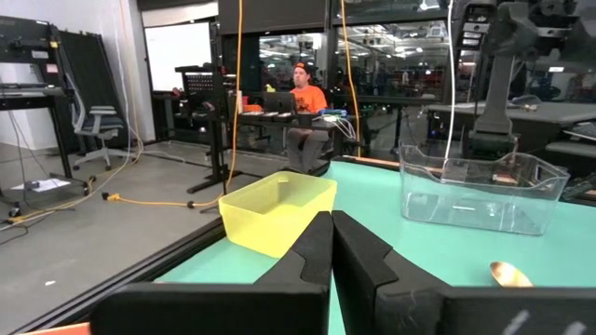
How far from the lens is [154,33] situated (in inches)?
143.67

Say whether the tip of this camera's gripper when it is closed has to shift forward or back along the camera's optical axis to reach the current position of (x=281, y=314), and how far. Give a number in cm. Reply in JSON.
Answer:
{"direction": "back", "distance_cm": 7.4}

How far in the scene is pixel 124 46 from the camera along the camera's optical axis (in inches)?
154.14

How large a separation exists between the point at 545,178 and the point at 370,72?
10.790 ft

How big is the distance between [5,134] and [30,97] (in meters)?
1.972

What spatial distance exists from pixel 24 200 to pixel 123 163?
126.5 cm

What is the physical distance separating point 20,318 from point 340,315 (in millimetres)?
1756

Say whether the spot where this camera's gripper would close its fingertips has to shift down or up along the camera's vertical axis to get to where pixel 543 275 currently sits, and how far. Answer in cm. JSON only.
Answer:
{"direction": "down", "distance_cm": 11.6}

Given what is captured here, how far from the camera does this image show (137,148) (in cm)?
408.4

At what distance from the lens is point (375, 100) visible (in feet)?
11.614

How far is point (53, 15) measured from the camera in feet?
11.178

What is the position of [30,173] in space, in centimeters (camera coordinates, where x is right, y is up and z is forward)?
(-274.8, -2.7, 302.6)

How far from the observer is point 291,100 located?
7.786 feet

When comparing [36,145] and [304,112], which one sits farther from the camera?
[36,145]

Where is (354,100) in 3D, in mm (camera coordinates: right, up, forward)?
(570, 755, 3207)

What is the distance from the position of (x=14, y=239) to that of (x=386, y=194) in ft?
8.482

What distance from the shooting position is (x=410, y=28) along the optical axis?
331.8 cm

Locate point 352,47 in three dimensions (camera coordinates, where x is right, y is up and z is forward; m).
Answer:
(0.609, 1.450, 3.539)

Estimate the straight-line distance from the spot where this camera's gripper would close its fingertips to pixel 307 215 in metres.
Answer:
0.359

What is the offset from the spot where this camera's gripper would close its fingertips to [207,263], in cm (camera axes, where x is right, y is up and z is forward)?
(-13.6, -10.6, 29.3)

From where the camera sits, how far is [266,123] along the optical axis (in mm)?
2296

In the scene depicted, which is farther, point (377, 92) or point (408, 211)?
point (377, 92)

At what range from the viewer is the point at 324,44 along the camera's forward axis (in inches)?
134.62

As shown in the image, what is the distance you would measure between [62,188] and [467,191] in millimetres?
3278

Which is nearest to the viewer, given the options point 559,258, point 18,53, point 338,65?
point 559,258

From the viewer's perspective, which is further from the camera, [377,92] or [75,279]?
[377,92]

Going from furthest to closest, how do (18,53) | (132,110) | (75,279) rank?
(132,110), (18,53), (75,279)
